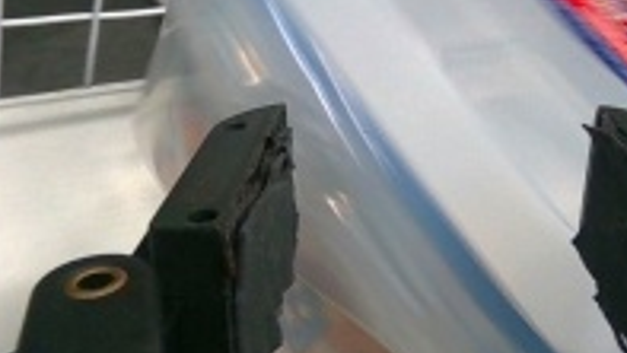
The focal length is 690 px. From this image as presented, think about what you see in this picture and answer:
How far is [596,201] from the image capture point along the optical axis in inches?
4.09

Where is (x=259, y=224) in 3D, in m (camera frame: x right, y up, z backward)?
(-0.006, -0.006, -0.085)

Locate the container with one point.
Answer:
(450,125)

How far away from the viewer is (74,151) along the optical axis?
187mm

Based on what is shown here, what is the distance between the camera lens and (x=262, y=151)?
0.311ft

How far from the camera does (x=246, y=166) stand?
8.9 cm

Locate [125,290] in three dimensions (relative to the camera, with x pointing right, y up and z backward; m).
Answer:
(-0.018, -0.011, -0.070)

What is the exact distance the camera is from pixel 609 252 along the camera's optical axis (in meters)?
0.098

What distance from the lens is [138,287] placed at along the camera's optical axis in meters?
0.070

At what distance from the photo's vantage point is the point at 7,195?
171mm

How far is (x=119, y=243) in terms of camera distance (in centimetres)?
17.2
